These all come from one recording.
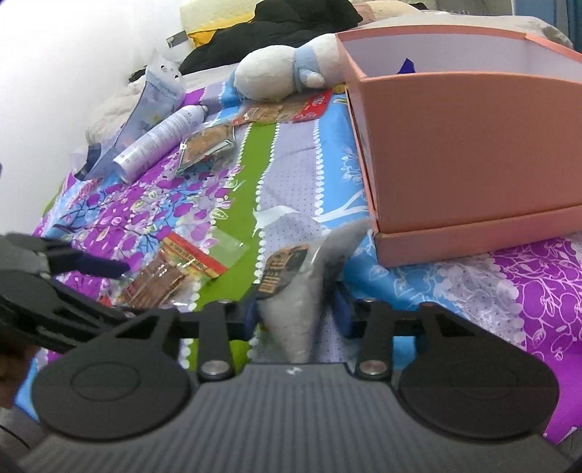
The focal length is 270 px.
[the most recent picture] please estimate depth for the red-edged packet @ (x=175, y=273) About 20.9 cm.
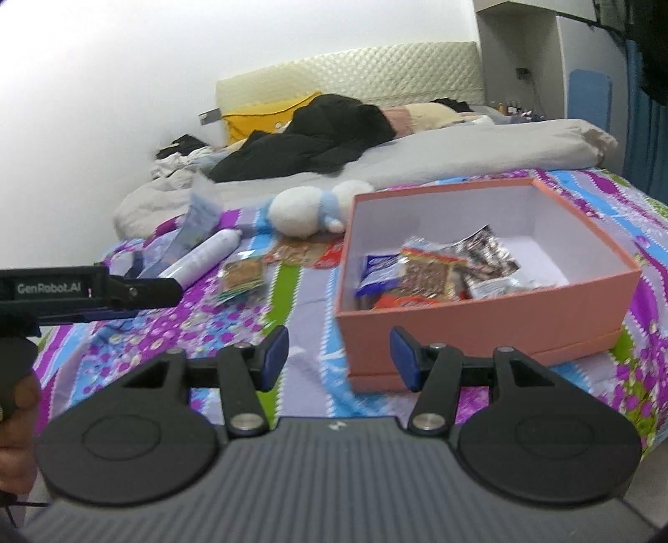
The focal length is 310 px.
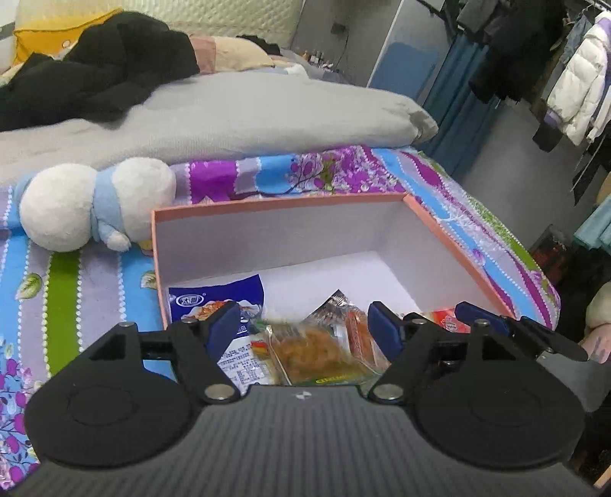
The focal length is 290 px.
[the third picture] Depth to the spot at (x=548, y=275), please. About 121.4 cm.
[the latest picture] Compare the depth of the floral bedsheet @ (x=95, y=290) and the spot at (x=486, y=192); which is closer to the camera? The floral bedsheet @ (x=95, y=290).
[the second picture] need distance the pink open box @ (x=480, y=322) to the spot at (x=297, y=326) About 26.5 cm.
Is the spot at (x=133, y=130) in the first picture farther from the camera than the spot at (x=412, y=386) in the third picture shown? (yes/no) Yes.
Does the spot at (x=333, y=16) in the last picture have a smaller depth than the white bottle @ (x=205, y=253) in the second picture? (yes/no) No.
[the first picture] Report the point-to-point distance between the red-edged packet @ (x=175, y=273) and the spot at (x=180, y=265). About 0.9 cm.
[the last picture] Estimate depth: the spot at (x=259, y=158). About 46.2 cm.
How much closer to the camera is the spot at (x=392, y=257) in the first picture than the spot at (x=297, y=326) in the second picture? 27.8 cm.
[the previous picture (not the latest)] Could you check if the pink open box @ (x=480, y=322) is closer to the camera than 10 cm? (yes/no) No.
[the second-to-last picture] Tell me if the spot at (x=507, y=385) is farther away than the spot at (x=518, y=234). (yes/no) No.
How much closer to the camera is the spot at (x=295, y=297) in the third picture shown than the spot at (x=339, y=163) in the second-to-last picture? 53.5 cm.
